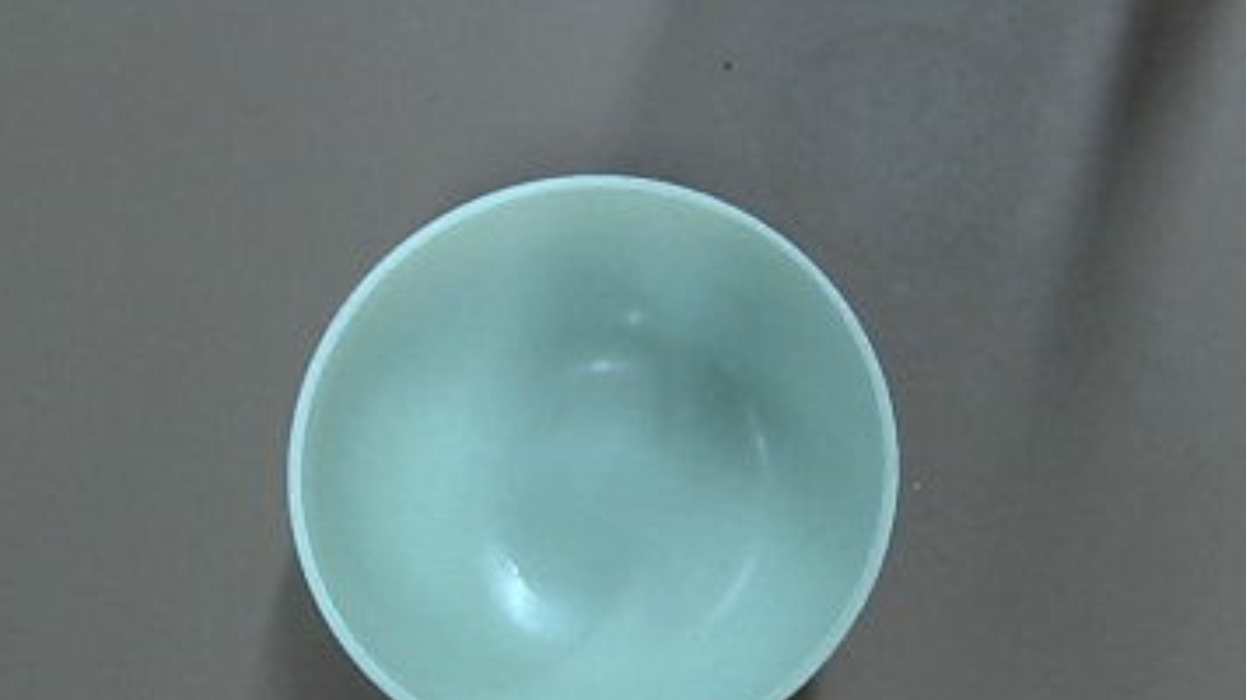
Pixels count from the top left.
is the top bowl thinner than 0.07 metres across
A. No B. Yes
A.
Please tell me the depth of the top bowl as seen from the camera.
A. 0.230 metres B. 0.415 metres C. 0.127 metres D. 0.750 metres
B.
